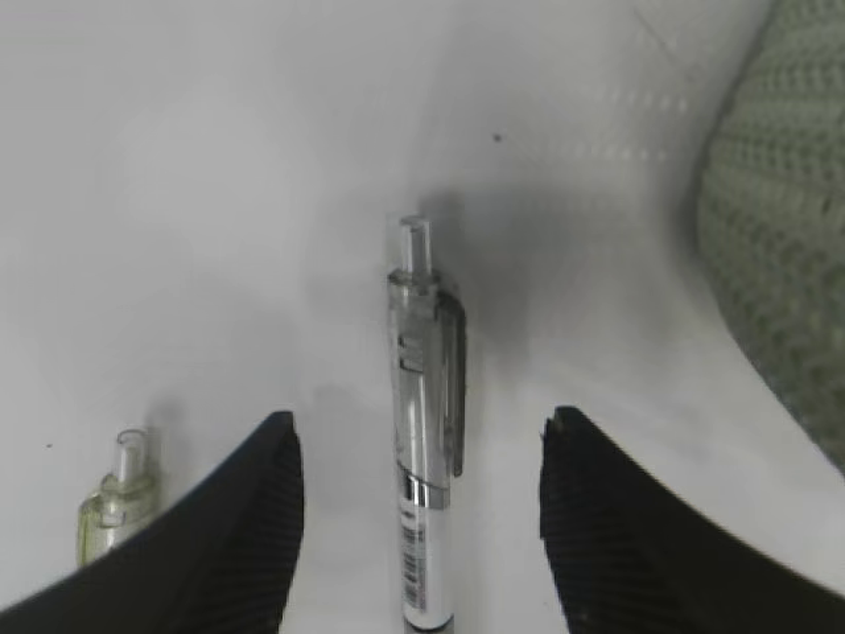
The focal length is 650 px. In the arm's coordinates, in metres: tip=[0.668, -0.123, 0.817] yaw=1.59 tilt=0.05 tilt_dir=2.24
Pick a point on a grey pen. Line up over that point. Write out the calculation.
Grey pen: pixel (425, 435)
Going straight down, the gripper lands at: (415, 394)
Gap right in the image ≈ 0.003 m
Gap up in the image ≈ -0.009 m
Image right, in the arm's axes = (cos(yaw), sin(yaw)) = (cos(1.59), sin(1.59)) = (-0.019, 1.000)
Image up, in the arm's axes = (-sin(yaw), cos(yaw)) = (-1.000, -0.019)
Move = gap right · image right + gap up · image up = 0.003 · (-0.019, 1.000) + (-0.009) · (-1.000, -0.019) = (0.009, 0.003) m
Goal = tip + move = (0.668, -0.123) + (0.009, 0.003) = (0.677, -0.120) m
Length of the move = √(0.009² + 0.003²) = 0.009 m
Lined up before the move (within 0.02 m)? 0.009 < 0.02, so yes
